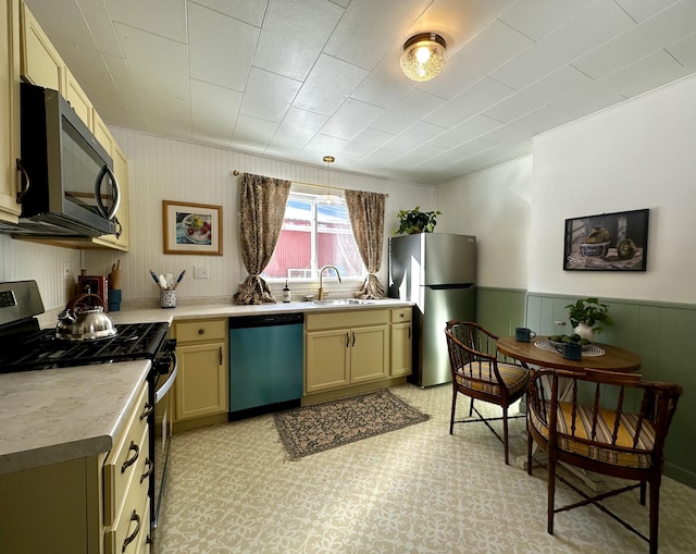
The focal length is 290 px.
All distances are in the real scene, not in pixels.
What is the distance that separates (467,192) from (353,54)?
8.36 ft

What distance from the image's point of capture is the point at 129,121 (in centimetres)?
237

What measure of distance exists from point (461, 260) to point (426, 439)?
6.39 feet

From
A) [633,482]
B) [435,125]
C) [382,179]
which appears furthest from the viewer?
[382,179]

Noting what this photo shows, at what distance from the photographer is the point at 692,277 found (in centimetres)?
179

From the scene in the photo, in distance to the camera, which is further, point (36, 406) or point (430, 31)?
point (430, 31)

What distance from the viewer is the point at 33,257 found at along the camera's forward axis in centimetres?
173

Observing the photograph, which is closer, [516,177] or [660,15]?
[660,15]

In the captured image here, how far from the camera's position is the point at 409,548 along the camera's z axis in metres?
1.35

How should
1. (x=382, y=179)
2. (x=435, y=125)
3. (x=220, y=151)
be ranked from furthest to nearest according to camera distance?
1. (x=382, y=179)
2. (x=220, y=151)
3. (x=435, y=125)

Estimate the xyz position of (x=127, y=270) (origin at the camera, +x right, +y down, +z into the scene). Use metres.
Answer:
(-1.94, -0.06, 2.55)

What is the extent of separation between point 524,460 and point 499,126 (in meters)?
2.52

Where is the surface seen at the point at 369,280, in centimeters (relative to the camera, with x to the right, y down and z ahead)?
(27, 4, 365)

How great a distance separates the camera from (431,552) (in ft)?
4.37

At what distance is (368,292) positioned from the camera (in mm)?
3615

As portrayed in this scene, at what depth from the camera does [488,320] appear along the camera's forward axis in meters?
3.35

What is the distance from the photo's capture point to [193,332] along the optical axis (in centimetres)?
223

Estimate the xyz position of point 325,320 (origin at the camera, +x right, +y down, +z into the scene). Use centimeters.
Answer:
(-21, 41, 275)

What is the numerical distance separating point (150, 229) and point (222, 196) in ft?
2.31

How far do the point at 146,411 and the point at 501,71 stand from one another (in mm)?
2527

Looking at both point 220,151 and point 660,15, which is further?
point 220,151

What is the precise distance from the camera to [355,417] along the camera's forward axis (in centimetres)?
253

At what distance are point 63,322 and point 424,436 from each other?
239cm
